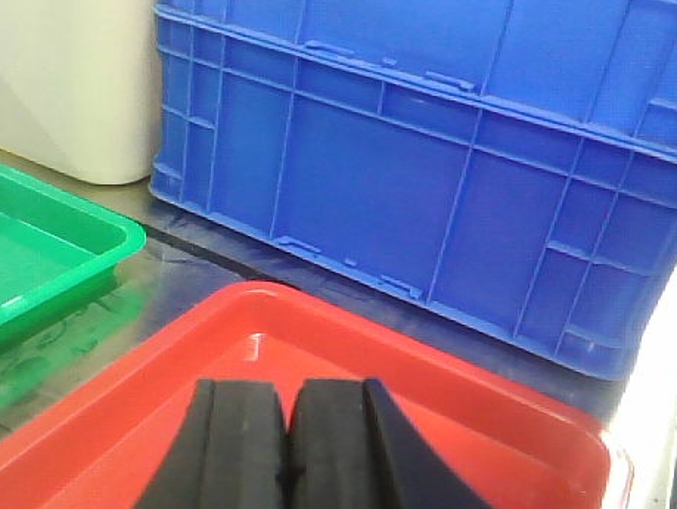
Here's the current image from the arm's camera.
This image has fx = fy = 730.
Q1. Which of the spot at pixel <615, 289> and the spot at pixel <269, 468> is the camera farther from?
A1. the spot at pixel <615, 289>

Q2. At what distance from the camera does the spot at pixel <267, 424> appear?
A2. ~0.102 meters

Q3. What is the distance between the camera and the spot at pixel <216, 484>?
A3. ~0.088 meters

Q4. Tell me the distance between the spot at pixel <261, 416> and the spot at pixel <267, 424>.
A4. ~0.002 meters

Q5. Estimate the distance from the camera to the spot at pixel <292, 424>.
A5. ~0.107 meters

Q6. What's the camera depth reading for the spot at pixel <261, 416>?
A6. ~0.104 meters

